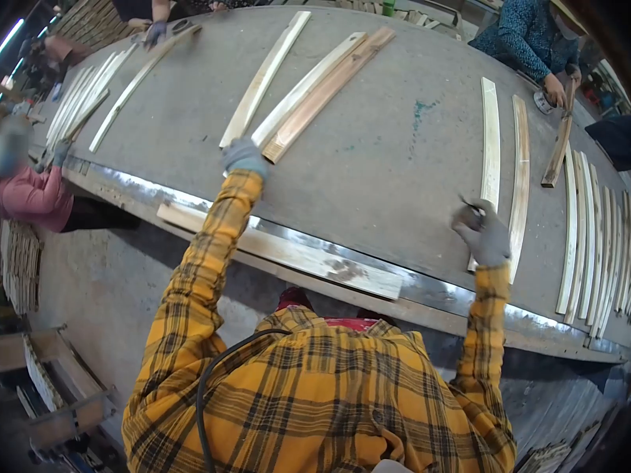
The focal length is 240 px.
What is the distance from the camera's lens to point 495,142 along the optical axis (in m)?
0.475

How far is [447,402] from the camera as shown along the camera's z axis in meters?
0.189

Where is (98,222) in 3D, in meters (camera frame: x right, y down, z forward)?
(-1.833, -0.126, 1.437)

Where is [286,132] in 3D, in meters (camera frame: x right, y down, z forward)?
(-0.065, -0.242, 0.525)

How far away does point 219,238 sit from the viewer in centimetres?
35.4

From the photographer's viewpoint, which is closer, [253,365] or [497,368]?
[253,365]

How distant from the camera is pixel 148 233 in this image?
139.6 centimetres

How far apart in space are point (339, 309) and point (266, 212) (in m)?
0.917

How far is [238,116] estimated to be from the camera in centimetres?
54.4

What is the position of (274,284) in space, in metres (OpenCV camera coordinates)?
(-0.232, 0.272, 1.334)

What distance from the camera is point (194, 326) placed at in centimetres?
25.2

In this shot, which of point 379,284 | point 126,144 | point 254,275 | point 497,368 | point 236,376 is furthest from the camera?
point 254,275

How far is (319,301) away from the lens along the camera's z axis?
130.8 cm

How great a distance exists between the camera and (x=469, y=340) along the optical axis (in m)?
0.334

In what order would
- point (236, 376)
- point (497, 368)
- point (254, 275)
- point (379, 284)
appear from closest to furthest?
point (236, 376) → point (497, 368) → point (379, 284) → point (254, 275)

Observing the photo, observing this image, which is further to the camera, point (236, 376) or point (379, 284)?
point (379, 284)

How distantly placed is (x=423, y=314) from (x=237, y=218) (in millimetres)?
417

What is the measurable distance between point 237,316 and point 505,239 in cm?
135.9

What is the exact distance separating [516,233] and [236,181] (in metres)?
0.636

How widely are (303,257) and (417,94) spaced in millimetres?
511

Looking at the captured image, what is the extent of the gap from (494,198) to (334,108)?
44.8cm

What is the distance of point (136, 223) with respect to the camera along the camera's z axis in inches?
55.86

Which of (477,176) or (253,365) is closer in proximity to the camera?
(253,365)
